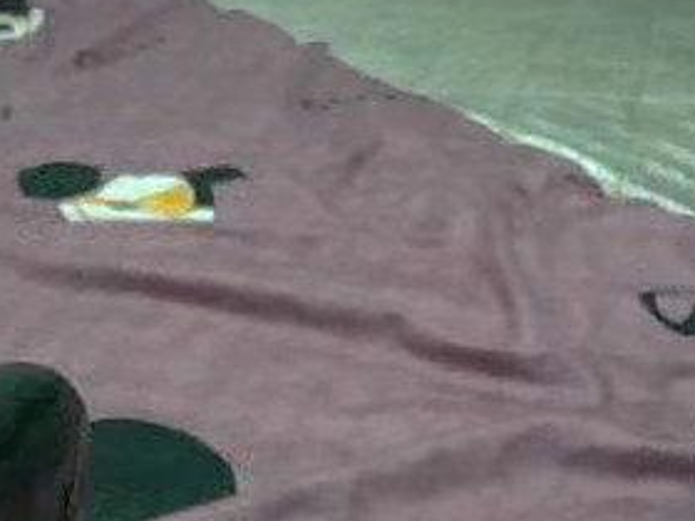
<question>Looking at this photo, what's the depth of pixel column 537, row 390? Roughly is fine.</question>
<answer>438 mm.</answer>
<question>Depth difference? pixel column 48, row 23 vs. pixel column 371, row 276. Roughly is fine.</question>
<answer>461 mm.</answer>
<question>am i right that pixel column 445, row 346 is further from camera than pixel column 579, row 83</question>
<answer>No.</answer>
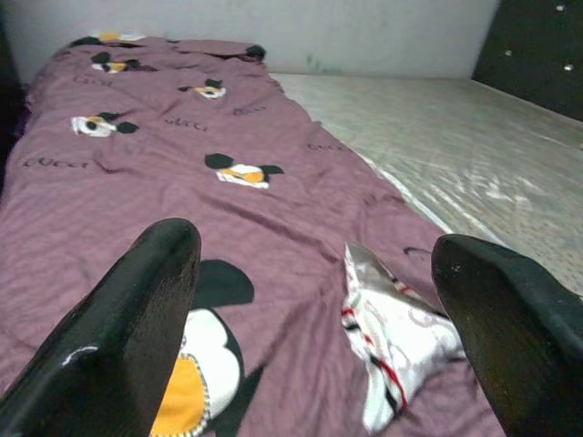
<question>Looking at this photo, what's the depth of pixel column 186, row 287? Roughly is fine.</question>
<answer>92 mm.</answer>
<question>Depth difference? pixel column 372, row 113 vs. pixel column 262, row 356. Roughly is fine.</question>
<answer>792 mm.</answer>
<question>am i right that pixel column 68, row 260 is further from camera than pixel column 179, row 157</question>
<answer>No.</answer>
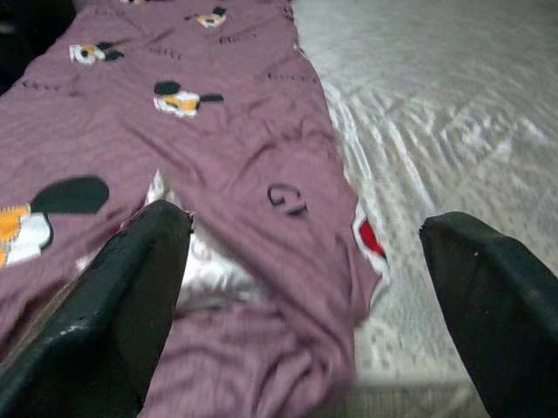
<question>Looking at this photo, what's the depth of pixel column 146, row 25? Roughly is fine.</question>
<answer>966 mm.</answer>
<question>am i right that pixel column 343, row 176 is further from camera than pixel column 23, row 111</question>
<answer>No.</answer>
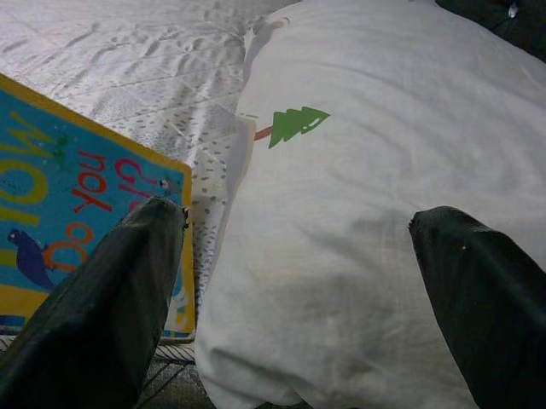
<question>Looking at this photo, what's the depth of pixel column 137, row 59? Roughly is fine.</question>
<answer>651 mm.</answer>
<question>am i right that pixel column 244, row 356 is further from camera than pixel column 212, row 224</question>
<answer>No.</answer>
